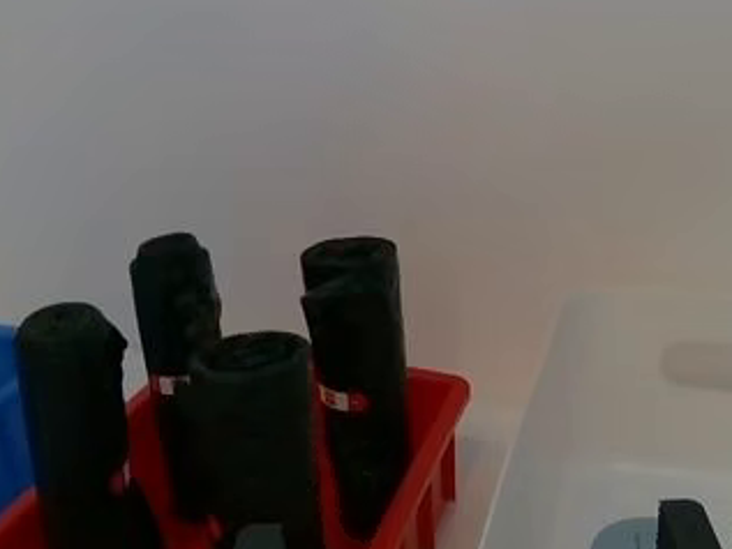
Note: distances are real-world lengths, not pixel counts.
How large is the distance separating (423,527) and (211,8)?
34.4 centimetres

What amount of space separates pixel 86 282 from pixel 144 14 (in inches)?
8.50

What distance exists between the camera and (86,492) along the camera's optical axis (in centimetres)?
39.3

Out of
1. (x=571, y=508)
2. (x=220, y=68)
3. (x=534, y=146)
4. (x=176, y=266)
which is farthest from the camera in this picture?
(x=220, y=68)

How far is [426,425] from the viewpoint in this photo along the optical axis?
50.6 cm

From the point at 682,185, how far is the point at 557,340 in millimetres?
131

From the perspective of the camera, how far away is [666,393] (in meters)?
0.510

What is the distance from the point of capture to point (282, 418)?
0.347 m

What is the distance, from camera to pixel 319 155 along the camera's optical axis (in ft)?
1.954

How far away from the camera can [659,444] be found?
521 millimetres

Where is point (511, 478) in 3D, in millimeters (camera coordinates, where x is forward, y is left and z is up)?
(362, -58, -82)

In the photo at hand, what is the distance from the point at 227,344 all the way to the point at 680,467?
297mm

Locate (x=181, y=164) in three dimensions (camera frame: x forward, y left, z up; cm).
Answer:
(63.6, 12.5, 7.5)

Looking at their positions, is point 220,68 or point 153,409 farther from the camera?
point 220,68

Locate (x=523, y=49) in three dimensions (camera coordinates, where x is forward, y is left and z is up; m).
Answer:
(0.521, -0.091, 0.131)

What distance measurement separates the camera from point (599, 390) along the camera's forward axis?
51.8 cm

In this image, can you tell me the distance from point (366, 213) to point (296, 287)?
0.081 metres

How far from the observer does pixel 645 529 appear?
365mm

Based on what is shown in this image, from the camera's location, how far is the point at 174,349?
466mm

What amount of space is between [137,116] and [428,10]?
0.729 ft

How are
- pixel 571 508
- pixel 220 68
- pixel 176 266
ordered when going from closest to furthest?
pixel 176 266 → pixel 571 508 → pixel 220 68

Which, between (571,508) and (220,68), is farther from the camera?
(220,68)
